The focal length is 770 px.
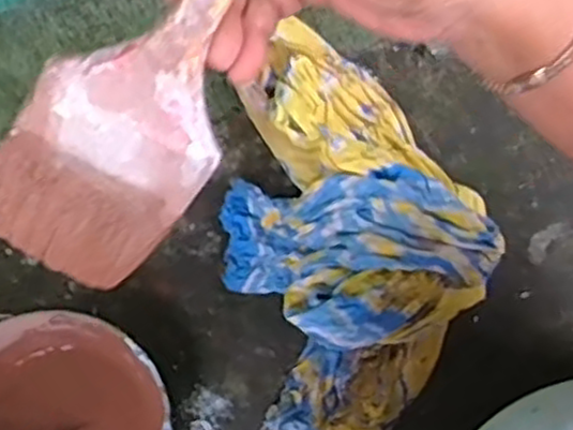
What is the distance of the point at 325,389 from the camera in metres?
0.69

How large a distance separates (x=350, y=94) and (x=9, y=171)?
508 mm

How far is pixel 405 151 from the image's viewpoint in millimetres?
770

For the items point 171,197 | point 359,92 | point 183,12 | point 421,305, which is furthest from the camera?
point 359,92

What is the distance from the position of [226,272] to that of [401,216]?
0.18m

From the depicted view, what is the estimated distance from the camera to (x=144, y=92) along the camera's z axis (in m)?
0.30

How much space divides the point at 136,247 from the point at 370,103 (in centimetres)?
48.8

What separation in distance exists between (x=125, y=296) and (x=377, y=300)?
25.8 centimetres

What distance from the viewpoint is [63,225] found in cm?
33.0

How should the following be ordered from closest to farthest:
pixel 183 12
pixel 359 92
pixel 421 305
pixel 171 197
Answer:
pixel 183 12 → pixel 171 197 → pixel 421 305 → pixel 359 92

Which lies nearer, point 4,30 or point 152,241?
point 152,241

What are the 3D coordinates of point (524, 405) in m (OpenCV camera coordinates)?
(0.107, 0.086, 0.337)

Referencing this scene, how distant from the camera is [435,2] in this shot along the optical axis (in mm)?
270

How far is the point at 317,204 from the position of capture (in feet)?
2.37

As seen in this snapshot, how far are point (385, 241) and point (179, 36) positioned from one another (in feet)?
1.40

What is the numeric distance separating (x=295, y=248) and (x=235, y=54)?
1.491ft

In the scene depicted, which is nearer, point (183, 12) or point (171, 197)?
point (183, 12)

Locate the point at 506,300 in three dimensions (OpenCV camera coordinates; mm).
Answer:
(216, 84, 741)

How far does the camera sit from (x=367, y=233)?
692mm

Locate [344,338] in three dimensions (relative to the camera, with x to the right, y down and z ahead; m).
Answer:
(0.052, 0.110, 0.678)

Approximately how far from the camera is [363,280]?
2.240ft

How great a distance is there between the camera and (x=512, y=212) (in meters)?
0.77

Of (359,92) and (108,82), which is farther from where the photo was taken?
(359,92)
